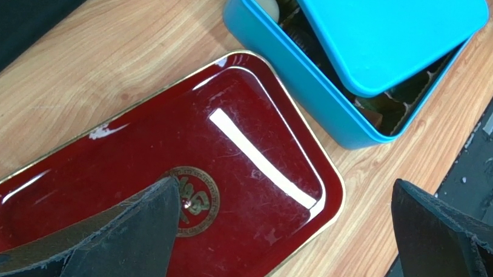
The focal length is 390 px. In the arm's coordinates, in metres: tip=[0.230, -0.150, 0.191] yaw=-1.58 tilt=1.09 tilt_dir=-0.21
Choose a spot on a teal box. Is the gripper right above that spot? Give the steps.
Teal box: at (286, 55)
Where the gripper would land: (207, 201)
Gap right in the picture ~ 0.051 m
Gap up in the picture ~ 0.115 m
Picture right, in the arm's axes = (cos(yaw), sin(yaw)) = (cos(-1.58), sin(-1.58)) = (-0.009, -1.000)
Picture up, in the arm's axes = (-sin(yaw), cos(yaw)) = (1.000, -0.009)
Move = gap right * picture right + gap up * picture up = 0.051 * (-0.009, -1.000) + 0.115 * (1.000, -0.009) = (0.115, -0.052) m
Target = tip + move = (0.230, -0.150) + (0.115, -0.052) = (0.345, -0.202) m
Distance to move = sqrt(0.115**2 + (-0.052)**2) = 0.126 m
Lined up (within 0.02 m)? 0.126 >= 0.02, so no
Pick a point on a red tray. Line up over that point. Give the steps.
Red tray: at (167, 156)
Where the gripper would land: (207, 201)
Gap right in the picture ~ -0.032 m
Gap up in the picture ~ 0.035 m
Picture right, in the arm's axes = (cos(yaw), sin(yaw)) = (cos(-1.58), sin(-1.58)) = (-0.009, -1.000)
Picture up, in the arm's axes = (-sin(yaw), cos(yaw)) = (1.000, -0.009)
Move = gap right * picture right + gap up * picture up = -0.032 * (-0.009, -1.000) + 0.035 * (1.000, -0.009) = (0.035, 0.032) m
Target = tip + move = (0.230, -0.150) + (0.035, 0.032) = (0.265, -0.118) m
Distance to move = sqrt(0.035**2 + 0.032**2) = 0.047 m
Lined up before moving (within 0.02 m)? 0.047 >= 0.02, so no
